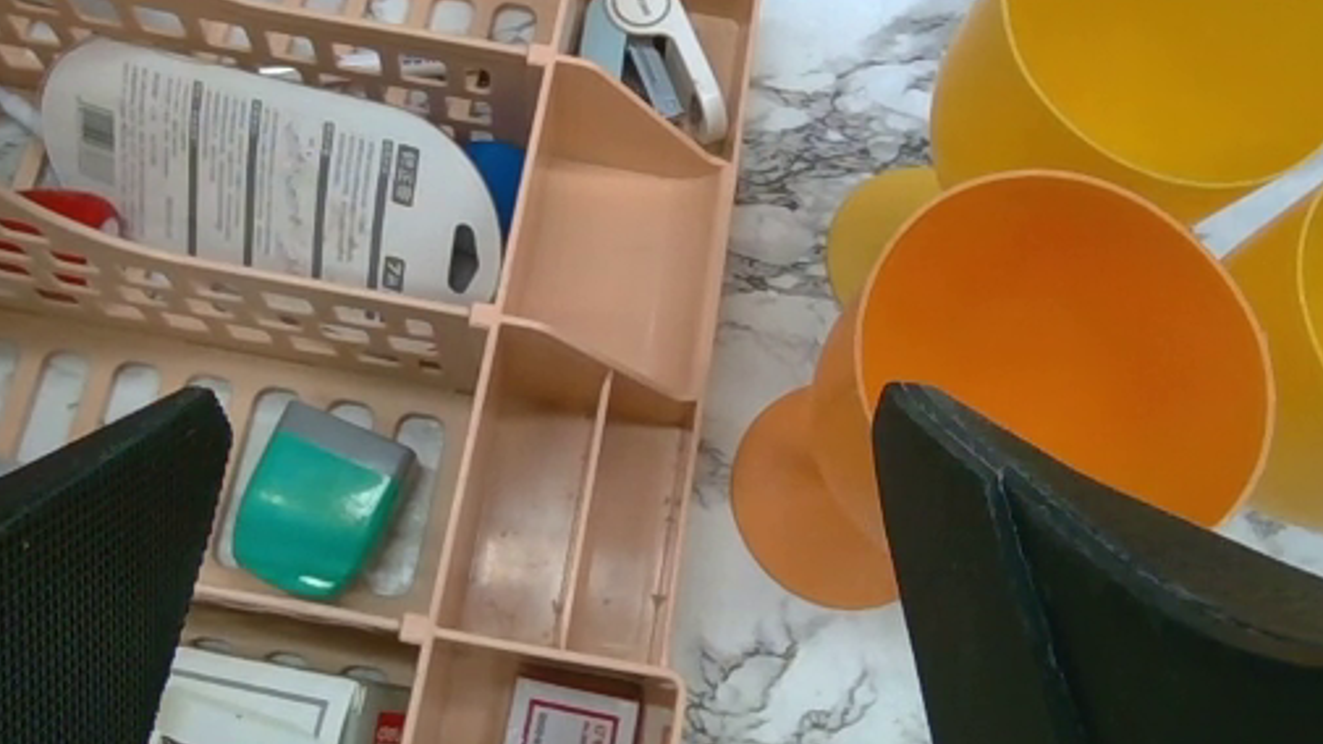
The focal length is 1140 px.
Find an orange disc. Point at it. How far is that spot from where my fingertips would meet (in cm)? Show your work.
Where the fingertips would meet: at (547, 411), depth ~ 14.9 cm
Orange disc: at (810, 548), depth ~ 36.8 cm
Forward = object depth - fingertip depth = 36.8 - 14.9 = 21.9 cm
Right of the fingertips ~ 7.5 cm
Down from the fingertips ~ 7.3 cm
Total distance = sqrt(forward**2 + right**2 + down**2) = sqrt(21.9**2 + 7.5**2 + 7.3**2) = 24.3 cm
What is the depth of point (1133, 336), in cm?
25.8
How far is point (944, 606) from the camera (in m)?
0.123
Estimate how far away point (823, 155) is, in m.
0.421
